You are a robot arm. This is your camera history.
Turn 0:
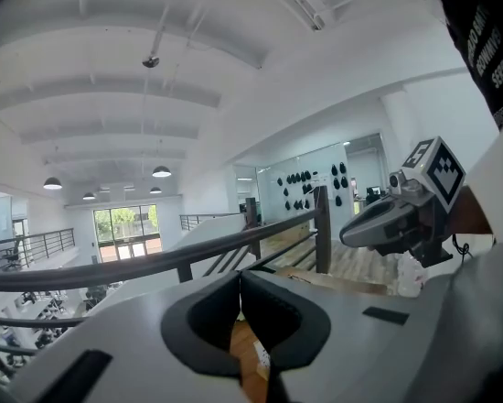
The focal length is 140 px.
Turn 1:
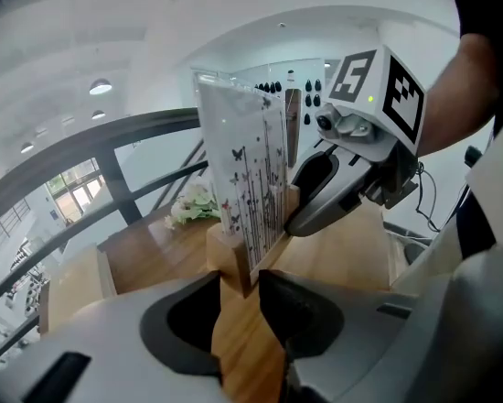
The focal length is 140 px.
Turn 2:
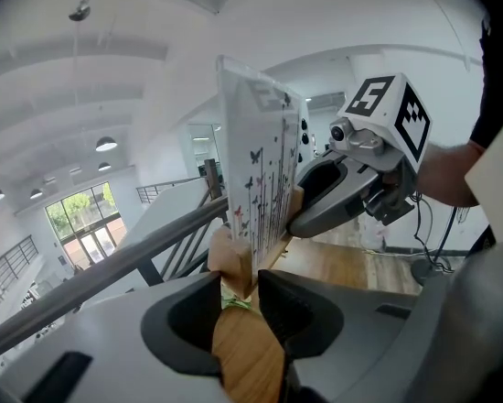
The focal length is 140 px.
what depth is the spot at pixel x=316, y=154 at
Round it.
21 feet.
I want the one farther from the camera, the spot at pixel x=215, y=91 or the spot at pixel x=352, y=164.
The spot at pixel x=215, y=91.
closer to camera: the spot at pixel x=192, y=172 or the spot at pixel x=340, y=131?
The spot at pixel x=340, y=131.
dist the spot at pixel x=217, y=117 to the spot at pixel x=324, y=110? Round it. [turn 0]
8 feet.
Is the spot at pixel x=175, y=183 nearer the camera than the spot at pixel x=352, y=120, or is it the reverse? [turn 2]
The spot at pixel x=352, y=120.
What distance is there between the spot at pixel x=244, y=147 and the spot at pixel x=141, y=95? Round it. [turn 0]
8 feet.
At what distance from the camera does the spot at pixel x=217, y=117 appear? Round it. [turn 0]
10 feet.
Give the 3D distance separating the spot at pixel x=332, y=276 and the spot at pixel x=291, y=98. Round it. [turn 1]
5 feet.
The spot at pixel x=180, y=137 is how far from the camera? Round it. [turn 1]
6 feet.
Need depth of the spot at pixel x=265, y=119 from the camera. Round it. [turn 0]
7 feet.
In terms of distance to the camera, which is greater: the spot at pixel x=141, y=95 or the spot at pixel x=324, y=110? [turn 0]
The spot at pixel x=141, y=95.
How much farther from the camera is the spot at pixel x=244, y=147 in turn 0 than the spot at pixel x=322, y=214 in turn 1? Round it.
8 feet.
